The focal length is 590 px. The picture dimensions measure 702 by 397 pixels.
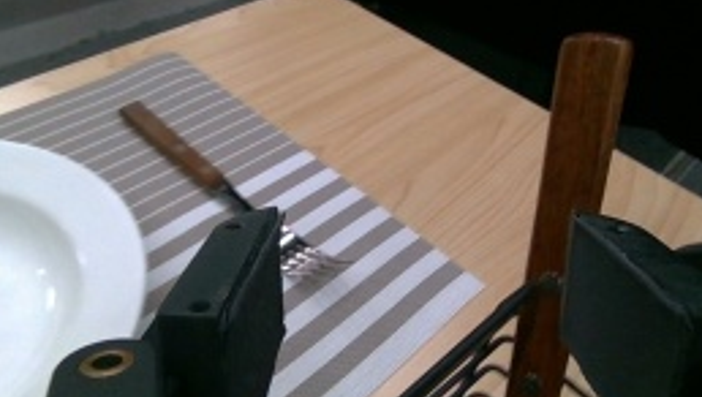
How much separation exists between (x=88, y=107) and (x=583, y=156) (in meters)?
0.358

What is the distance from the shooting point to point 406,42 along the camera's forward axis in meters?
0.512

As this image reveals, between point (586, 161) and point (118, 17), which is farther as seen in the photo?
point (118, 17)

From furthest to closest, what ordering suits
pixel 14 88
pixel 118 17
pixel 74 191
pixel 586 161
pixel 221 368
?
1. pixel 118 17
2. pixel 14 88
3. pixel 74 191
4. pixel 586 161
5. pixel 221 368

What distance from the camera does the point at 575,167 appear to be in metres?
0.143

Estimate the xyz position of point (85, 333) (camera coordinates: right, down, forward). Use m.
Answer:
(-0.112, 0.057, 0.252)

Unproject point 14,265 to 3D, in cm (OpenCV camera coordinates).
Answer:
(-16.6, 3.3, 29.6)

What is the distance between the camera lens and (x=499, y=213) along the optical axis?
14.57 inches

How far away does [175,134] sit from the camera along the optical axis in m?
0.381

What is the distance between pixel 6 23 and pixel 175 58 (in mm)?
1576

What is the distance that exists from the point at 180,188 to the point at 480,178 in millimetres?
191

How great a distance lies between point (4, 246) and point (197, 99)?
16.9 cm

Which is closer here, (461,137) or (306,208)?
(306,208)

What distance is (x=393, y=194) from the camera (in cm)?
37.5

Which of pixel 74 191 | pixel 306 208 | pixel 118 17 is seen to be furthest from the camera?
pixel 118 17

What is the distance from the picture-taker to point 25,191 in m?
0.305

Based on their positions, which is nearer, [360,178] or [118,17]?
[360,178]

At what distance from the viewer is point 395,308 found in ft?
1.016

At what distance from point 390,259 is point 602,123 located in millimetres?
204

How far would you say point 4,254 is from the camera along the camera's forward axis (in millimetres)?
299

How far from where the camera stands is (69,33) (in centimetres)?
172.2

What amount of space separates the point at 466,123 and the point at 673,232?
6.25 inches

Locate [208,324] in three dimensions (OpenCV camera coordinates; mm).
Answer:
(-17, 15, 71)
